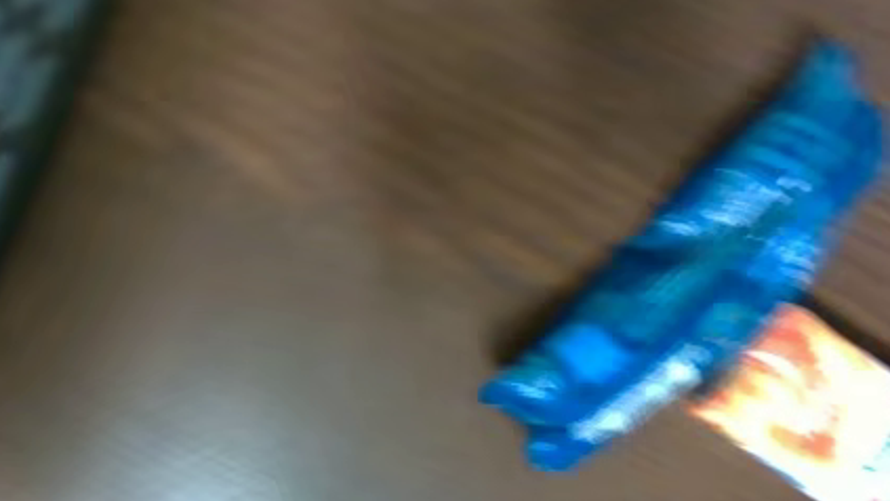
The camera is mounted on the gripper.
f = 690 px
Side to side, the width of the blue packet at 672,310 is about 2.2 inches.
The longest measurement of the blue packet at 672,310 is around 7.5 inches.
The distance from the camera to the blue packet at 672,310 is 10.0 inches.
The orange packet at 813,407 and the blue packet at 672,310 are 2.5 inches apart.
